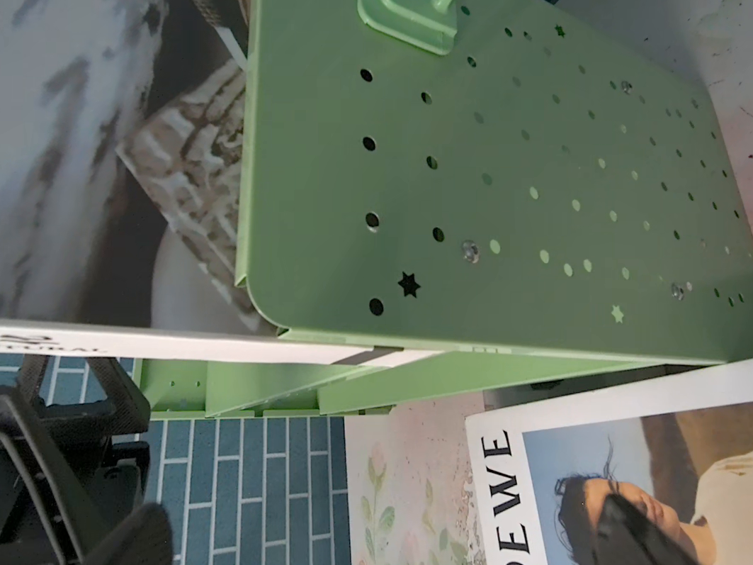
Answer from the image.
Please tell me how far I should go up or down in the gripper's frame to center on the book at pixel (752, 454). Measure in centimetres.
Move the gripper 12.3 cm down.
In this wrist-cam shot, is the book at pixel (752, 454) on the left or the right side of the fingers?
Confirmed: right.
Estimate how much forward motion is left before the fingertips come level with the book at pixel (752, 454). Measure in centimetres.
Looks like 12.3 cm.
